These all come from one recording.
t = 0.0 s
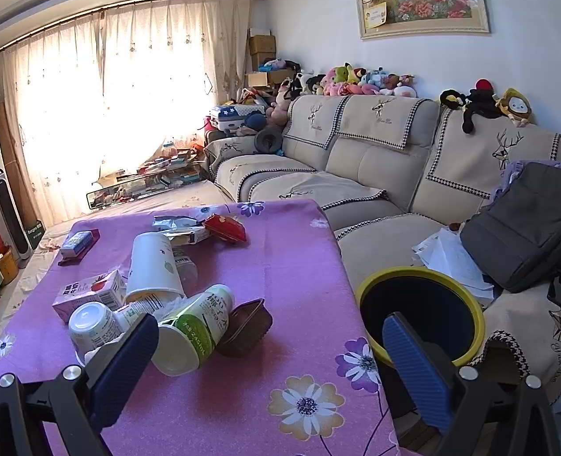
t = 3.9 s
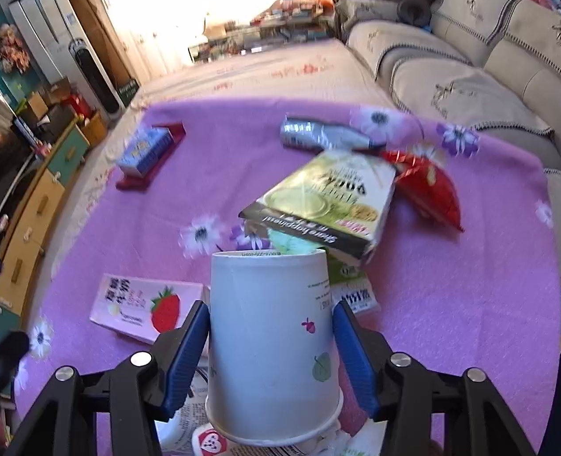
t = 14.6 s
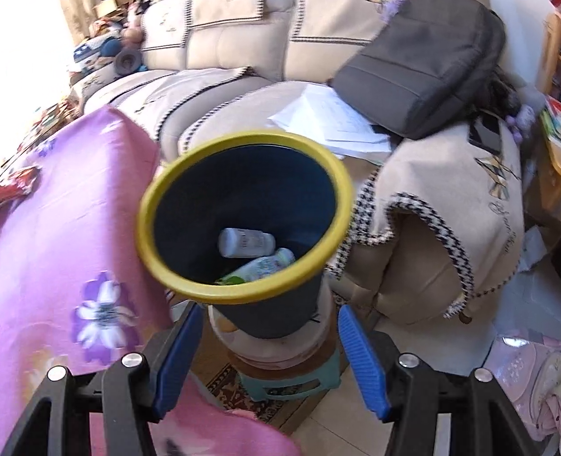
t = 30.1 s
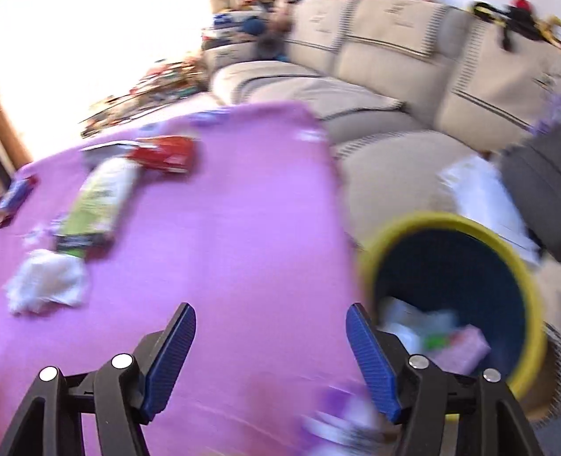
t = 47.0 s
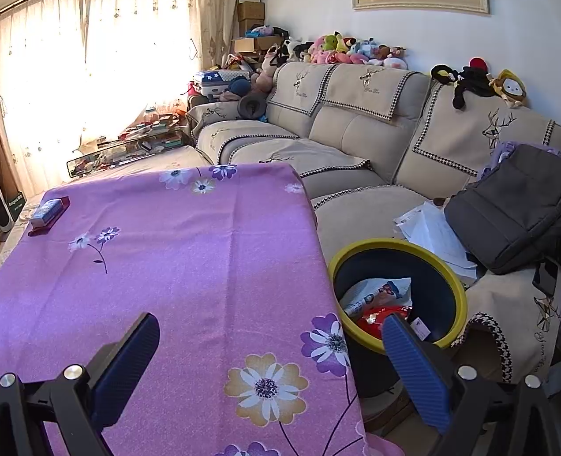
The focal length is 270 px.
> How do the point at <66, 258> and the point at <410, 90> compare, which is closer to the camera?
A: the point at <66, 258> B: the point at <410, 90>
A
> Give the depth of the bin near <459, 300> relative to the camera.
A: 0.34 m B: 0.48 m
A
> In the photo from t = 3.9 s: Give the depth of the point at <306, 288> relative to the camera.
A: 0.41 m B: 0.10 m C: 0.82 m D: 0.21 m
B
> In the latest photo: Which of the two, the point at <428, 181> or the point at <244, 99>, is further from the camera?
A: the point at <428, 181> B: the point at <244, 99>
B
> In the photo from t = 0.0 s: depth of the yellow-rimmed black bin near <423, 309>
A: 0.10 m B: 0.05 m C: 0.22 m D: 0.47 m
D
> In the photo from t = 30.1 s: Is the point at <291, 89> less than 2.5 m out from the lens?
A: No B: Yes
B
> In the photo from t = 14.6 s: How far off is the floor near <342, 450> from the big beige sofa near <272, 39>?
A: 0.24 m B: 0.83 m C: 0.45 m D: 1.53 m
D
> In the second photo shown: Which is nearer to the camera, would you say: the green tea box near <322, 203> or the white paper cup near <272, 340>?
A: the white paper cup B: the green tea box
A
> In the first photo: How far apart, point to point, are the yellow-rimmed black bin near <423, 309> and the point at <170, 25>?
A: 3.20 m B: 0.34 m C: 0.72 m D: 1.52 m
A
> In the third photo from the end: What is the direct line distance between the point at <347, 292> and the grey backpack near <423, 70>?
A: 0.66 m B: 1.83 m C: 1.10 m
A
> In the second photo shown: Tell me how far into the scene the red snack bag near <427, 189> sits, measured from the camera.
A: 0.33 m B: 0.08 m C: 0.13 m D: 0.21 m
D
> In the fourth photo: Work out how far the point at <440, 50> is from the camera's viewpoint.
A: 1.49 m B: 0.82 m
B
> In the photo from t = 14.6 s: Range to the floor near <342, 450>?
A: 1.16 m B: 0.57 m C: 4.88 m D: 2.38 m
B
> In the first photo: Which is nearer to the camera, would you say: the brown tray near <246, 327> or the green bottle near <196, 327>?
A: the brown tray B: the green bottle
B
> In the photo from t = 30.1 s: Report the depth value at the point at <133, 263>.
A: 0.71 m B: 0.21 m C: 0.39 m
B
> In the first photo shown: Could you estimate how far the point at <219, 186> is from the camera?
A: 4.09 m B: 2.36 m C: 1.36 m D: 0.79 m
B
